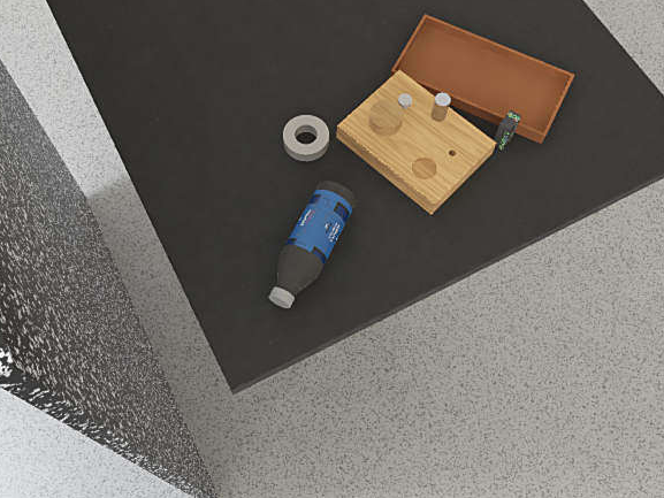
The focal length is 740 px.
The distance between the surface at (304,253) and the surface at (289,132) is 8.1 inches.
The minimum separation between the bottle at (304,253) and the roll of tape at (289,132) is 2.2 inches.
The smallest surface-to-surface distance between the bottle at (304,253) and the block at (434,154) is 2.6 inches.
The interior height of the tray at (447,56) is 0.6 inches.
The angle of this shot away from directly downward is 23 deg.
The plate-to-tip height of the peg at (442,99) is 1.5 inches.
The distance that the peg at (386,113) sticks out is 0.8 inches.
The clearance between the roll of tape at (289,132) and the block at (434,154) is 0.5 inches.
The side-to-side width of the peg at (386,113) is 1.8 inches.
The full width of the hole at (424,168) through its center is 1.4 inches.
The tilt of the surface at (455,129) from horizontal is 0 deg.
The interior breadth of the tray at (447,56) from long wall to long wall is 4.3 inches.
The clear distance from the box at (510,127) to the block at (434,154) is 0.5 inches.
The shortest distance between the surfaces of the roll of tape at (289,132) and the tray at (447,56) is 5.2 inches.
